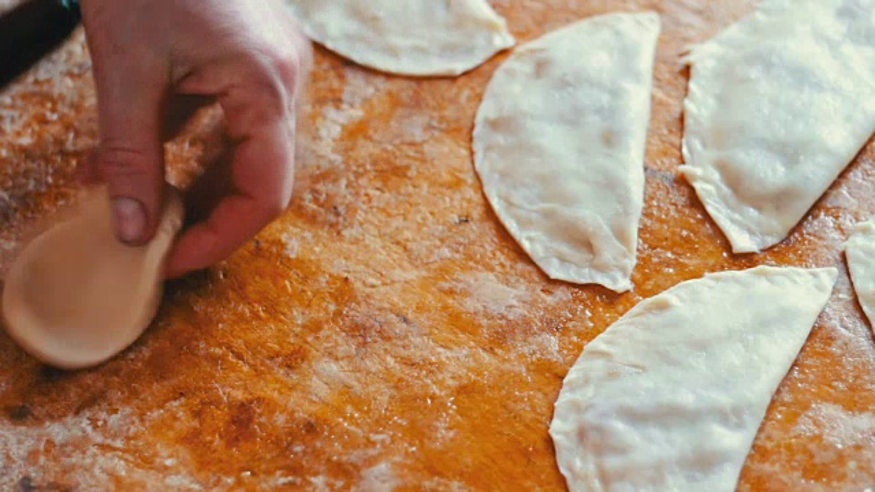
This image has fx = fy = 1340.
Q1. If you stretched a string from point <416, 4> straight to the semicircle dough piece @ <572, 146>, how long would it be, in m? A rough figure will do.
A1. 0.11 meters

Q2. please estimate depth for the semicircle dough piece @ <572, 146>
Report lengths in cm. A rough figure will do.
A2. 54 centimeters

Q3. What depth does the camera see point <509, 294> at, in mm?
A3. 505 millimeters

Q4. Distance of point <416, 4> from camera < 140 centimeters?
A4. Yes

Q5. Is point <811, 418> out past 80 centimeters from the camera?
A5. No

